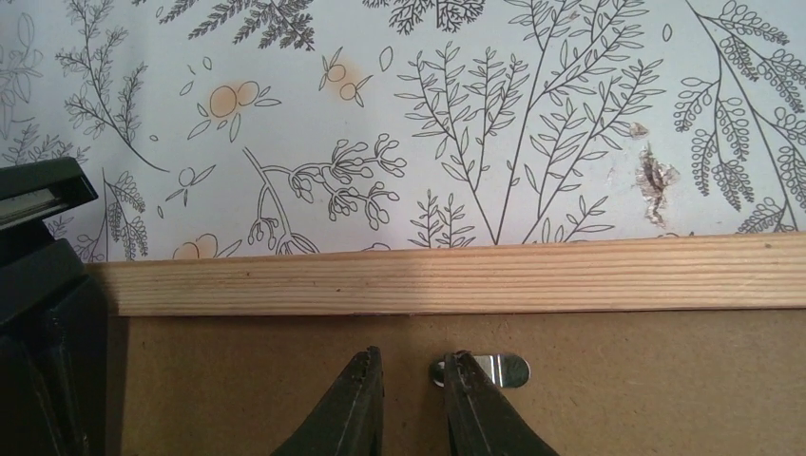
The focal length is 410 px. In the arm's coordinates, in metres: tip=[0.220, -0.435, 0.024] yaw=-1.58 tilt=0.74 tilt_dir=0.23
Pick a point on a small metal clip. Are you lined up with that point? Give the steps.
Small metal clip: at (504, 369)
Where the gripper would land if it went straight down: (419, 373)
Gap right in the image ≈ 0.021 m
Gap up in the image ≈ 0.001 m
Image right, in the arm's axes = (cos(yaw), sin(yaw)) = (cos(-1.58), sin(-1.58)) = (-0.009, -1.000)
Image up, in the arm's axes = (-sin(yaw), cos(yaw)) = (1.000, -0.009)
Move = gap right * image right + gap up * image up = 0.021 * (-0.009, -1.000) + 0.001 * (1.000, -0.009) = (0.001, -0.021) m
New position = tip + move = (0.220, -0.435) + (0.001, -0.021) = (0.221, -0.456) m
Distance to move = sqrt(0.001^2 + (-0.021)^2) = 0.021 m
Lined up (within 0.02 m)? 0.021 >= 0.02, so no
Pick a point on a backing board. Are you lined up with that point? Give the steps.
Backing board: at (238, 381)
Where the gripper would land if it went straight down: (419, 373)
Gap right in the image ≈ -0.051 m
Gap up in the image ≈ -0.002 m
Image right, in the arm's axes = (cos(yaw), sin(yaw)) = (cos(-1.58), sin(-1.58)) = (-0.009, -1.000)
Image up, in the arm's axes = (-sin(yaw), cos(yaw)) = (1.000, -0.009)
Move = gap right * image right + gap up * image up = -0.051 * (-0.009, -1.000) + (-0.002) * (1.000, -0.009) = (-0.002, 0.051) m
New position = tip + move = (0.220, -0.435) + (-0.002, 0.051) = (0.218, -0.384) m
Distance to move = sqrt((-0.002)^2 + 0.051^2) = 0.051 m
Lined up (within 0.02 m)? 0.051 >= 0.02, so no
